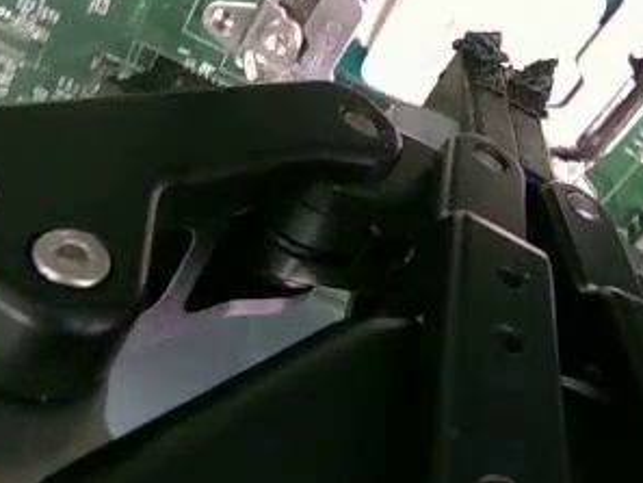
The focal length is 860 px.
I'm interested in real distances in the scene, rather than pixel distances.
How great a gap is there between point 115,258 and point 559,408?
41mm

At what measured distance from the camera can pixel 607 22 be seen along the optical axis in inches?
6.60

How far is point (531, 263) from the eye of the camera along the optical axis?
0.310ft

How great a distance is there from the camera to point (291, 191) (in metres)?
0.105

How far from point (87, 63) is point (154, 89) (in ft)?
0.070

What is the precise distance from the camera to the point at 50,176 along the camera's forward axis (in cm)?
8.1

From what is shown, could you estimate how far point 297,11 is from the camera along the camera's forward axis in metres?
0.180

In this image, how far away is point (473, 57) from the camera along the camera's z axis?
0.486 ft

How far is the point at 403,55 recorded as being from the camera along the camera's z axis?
180mm

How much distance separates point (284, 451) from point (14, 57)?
0.161 meters

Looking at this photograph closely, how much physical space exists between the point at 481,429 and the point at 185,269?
0.145ft

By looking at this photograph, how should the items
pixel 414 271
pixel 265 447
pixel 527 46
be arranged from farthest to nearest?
pixel 527 46
pixel 414 271
pixel 265 447

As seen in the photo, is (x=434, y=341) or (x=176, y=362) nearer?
(x=434, y=341)

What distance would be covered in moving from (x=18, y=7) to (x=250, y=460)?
15.6 centimetres

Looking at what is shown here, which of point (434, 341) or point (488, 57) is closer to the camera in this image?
point (434, 341)

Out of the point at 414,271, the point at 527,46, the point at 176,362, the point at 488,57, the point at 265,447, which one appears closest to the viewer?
the point at 265,447

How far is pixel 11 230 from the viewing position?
74 millimetres

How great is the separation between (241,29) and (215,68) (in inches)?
0.52

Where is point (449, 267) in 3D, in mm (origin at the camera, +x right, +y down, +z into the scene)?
(13, 3, 89)

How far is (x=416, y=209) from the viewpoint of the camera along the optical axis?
0.362 feet

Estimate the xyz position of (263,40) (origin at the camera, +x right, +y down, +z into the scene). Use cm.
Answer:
(-1.2, -4.3, 18.4)

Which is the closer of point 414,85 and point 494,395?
point 494,395

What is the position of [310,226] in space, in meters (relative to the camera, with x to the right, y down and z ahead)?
(-0.001, -0.002, 0.108)
